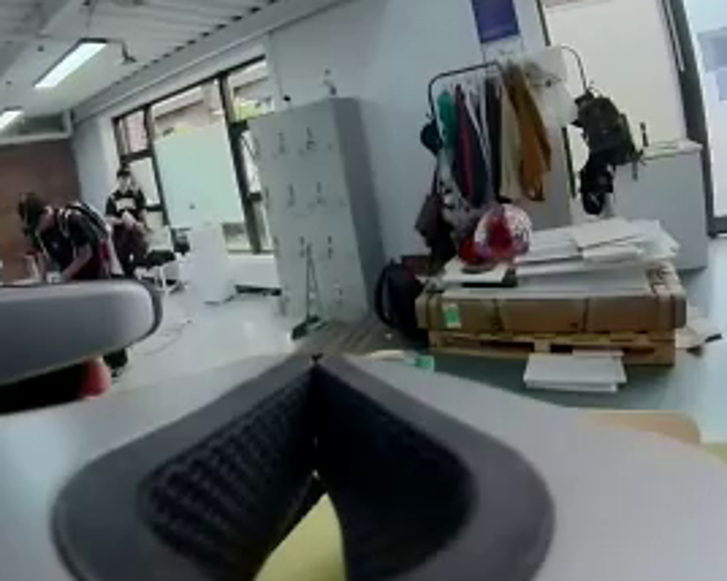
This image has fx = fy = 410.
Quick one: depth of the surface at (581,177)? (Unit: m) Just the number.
2.41
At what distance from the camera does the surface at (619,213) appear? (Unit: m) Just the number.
2.38
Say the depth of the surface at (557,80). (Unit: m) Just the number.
2.21
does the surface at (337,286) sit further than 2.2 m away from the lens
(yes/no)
Yes
